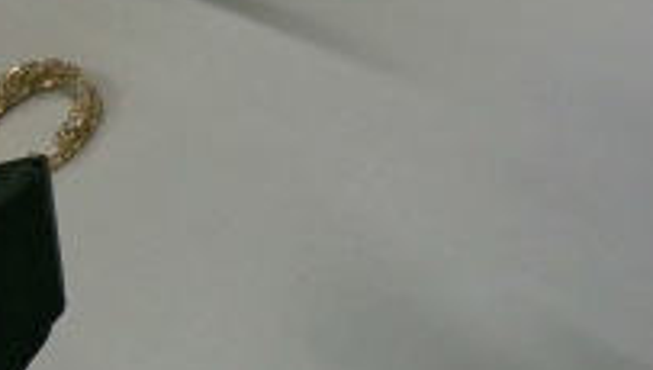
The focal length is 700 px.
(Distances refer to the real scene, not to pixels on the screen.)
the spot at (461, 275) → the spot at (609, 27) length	0.084m
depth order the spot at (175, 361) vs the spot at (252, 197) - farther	the spot at (252, 197)
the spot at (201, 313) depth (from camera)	0.156m
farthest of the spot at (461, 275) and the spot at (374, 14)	the spot at (374, 14)
